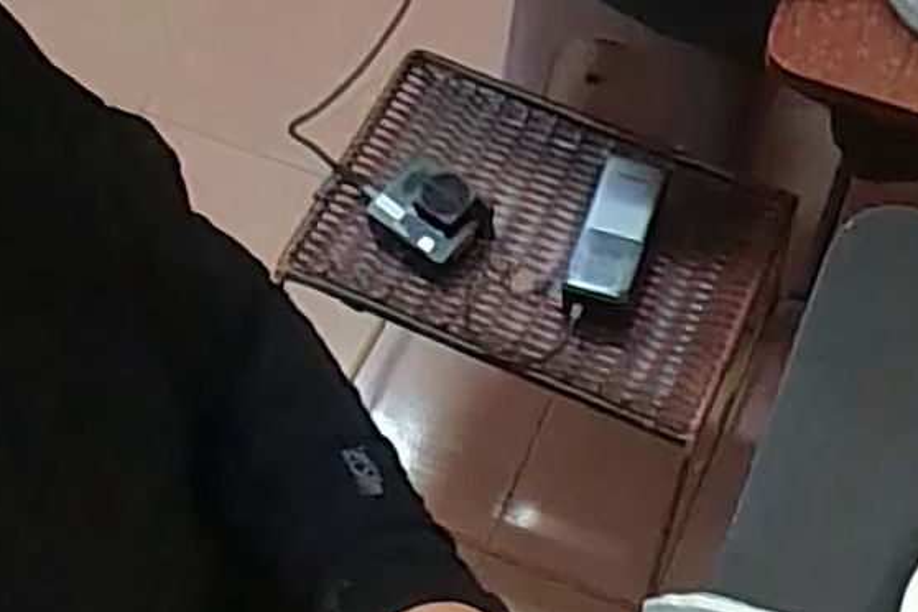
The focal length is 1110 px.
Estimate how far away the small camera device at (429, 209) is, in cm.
90.1
